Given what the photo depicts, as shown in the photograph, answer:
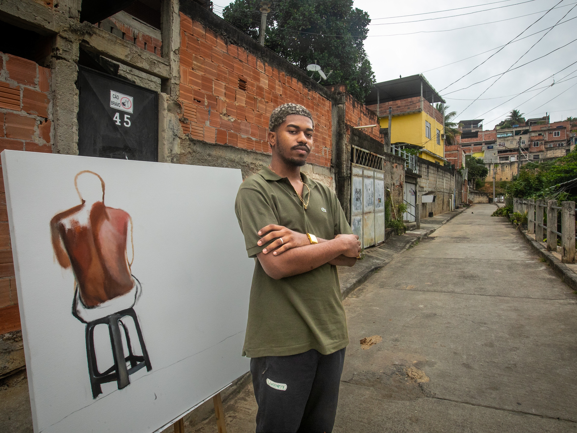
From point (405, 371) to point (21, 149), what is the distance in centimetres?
329

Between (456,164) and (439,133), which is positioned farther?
(456,164)

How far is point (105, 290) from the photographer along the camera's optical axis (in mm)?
1363

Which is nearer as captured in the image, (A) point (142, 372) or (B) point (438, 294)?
(A) point (142, 372)

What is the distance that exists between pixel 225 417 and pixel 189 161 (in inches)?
85.9

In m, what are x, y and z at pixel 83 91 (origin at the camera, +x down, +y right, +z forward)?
(-0.87, -1.43, 2.41)

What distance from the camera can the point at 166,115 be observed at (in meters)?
3.00

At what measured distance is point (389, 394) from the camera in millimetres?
2586

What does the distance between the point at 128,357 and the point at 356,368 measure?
220 cm

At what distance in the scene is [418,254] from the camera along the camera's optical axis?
28.7 ft

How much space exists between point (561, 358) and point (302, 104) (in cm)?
473

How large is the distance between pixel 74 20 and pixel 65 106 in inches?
22.6

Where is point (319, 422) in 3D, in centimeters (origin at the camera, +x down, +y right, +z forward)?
(87, 13, 143)

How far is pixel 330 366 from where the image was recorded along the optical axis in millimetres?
1413

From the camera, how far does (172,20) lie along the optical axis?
3.11m

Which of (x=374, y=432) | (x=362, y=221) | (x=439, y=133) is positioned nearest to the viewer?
(x=374, y=432)

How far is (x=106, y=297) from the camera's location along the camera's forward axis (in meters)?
1.36

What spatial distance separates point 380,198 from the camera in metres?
9.62

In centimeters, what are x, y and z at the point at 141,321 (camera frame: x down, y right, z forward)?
(45, -62, 146)

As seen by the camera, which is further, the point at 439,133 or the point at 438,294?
the point at 439,133

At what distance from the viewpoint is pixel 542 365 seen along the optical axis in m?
2.90

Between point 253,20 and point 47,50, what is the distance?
16349mm

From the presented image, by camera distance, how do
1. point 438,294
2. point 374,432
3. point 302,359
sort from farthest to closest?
point 438,294
point 374,432
point 302,359
